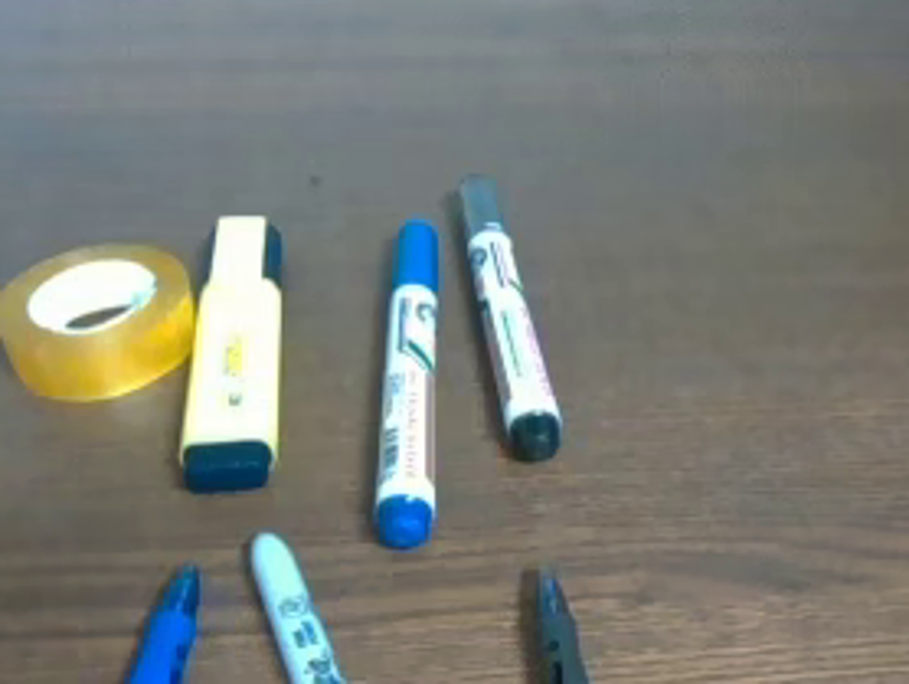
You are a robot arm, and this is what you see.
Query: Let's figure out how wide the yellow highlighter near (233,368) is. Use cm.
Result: 2.5cm.
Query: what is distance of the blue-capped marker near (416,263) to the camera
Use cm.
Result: 35.6cm.
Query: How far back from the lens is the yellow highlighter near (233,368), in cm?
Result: 31.0cm.
